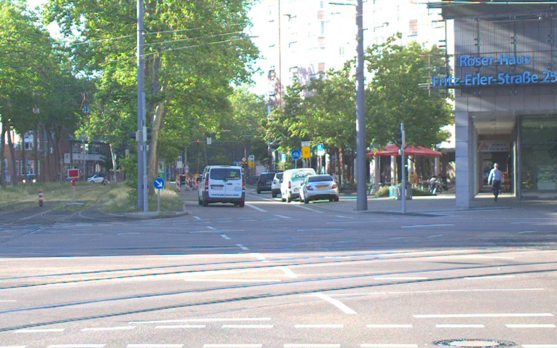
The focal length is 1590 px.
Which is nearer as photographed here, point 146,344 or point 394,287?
point 146,344

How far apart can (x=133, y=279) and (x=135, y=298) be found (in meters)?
3.44

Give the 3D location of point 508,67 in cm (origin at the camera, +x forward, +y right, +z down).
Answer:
(6367, 919, -423)

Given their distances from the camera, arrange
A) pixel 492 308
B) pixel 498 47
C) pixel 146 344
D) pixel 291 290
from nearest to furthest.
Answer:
pixel 146 344, pixel 492 308, pixel 291 290, pixel 498 47

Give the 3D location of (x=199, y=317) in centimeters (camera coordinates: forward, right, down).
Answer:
(1733, -86, 155)

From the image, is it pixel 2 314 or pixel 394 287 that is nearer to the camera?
pixel 2 314

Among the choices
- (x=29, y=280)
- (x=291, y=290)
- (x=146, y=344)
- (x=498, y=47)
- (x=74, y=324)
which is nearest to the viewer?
(x=146, y=344)

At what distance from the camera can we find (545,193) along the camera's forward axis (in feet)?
238

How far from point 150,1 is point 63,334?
6380 cm

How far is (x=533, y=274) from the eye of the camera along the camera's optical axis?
78.7ft

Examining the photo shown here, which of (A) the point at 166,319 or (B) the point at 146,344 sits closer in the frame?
(B) the point at 146,344

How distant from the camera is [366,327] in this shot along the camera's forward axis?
16.1 meters

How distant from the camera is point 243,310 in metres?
18.3

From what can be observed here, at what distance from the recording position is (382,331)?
618 inches

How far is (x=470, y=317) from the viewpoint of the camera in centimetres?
1691

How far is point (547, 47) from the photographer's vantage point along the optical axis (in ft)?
208

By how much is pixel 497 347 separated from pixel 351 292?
256 inches

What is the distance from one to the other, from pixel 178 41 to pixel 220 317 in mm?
50689

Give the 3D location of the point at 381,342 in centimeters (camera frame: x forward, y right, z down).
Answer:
(1462, 94, 154)

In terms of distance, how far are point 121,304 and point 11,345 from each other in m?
4.56

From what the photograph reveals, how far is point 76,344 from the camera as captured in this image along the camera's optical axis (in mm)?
14553

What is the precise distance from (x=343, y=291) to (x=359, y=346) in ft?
23.4

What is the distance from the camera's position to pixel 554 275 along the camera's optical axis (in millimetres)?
23944
